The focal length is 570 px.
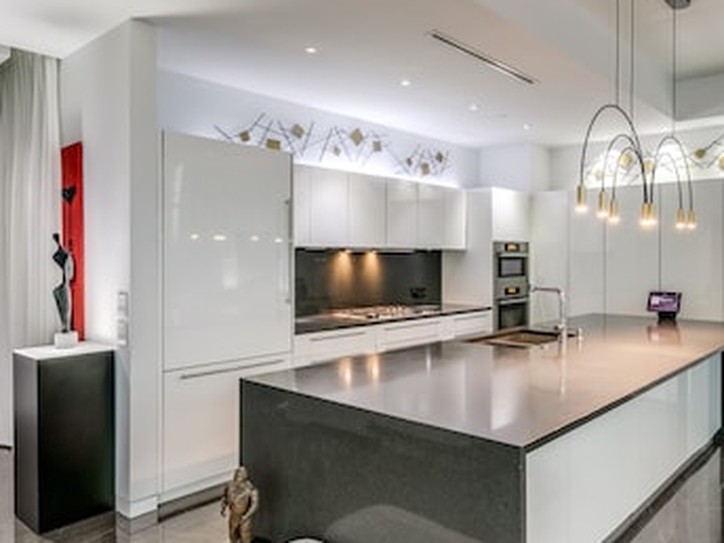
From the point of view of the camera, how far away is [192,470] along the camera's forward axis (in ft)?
11.3

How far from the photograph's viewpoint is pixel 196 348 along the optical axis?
3.40 meters

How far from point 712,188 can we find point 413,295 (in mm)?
2948

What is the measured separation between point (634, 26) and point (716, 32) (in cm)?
65

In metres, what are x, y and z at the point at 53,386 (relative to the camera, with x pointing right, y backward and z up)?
(-1.55, -3.05, -0.58)

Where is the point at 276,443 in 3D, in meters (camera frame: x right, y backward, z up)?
(-0.32, -2.30, -0.67)

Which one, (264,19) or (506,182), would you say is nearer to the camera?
(264,19)

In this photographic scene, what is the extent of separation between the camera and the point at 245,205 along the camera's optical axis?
3597 millimetres

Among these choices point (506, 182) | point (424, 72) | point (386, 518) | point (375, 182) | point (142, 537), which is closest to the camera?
point (386, 518)

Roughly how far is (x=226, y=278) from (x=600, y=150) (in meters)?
4.50

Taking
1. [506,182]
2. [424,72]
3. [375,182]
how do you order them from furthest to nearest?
1. [506,182]
2. [375,182]
3. [424,72]

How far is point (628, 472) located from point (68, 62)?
407cm

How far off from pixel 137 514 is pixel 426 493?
2086mm

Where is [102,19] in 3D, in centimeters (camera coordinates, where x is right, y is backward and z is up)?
(-138, -313, 136)

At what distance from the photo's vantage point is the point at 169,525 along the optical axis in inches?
125

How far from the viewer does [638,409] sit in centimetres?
282

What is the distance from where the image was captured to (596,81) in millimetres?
3903

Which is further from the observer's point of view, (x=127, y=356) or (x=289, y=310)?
(x=289, y=310)

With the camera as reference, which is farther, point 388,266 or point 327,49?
point 388,266

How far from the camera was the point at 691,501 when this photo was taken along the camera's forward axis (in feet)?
10.3

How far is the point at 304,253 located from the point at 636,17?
3105 millimetres

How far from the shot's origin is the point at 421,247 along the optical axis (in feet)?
17.8

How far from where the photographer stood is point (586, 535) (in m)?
2.45
